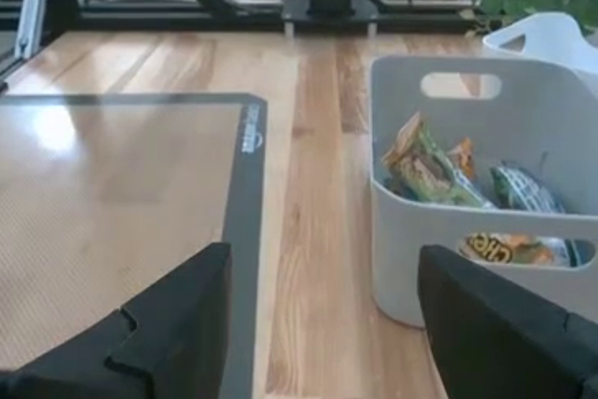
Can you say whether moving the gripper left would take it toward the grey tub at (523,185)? No
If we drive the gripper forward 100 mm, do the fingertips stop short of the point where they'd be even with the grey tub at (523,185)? Yes
